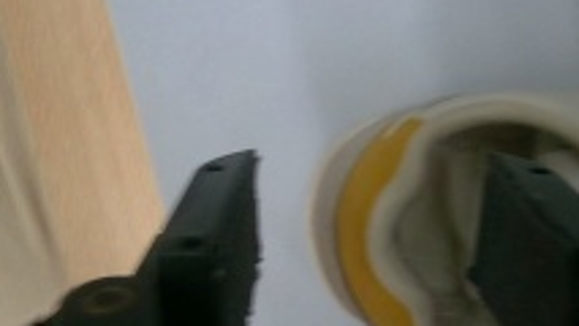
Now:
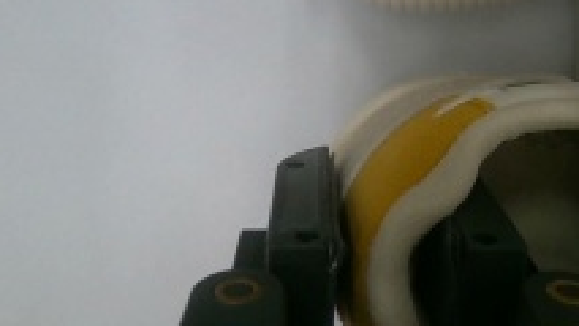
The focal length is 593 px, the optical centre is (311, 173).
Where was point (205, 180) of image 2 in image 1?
[494, 6]
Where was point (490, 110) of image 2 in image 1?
moved
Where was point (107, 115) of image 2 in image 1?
out of view
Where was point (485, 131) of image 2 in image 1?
moved
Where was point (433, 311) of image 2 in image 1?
on the gripper
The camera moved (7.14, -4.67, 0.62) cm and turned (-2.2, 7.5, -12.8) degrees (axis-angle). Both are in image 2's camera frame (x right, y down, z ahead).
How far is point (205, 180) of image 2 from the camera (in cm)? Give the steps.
In image 1: (494, 6)
Lens distortion: small
Without the rotation = (494, 6) rotated by (2.2, -7.5, 12.8) degrees = (448, 23)
Shift in x = 448 - 205 = 243 px
Pixels from centre = 448 - 311 = 137 px
Depth = (focal length · move right - pixels from centre · move ahead) / shift = (593 · 7.14 - 137 · 0.62) / 243 = (4234.02 - 84.94) / 243 = 4149.08 / 243 = 17.1 cm
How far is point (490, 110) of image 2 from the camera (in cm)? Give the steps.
In image 1: it moved, so can't triangulate
Estimated depth ≈ 9.1 cm
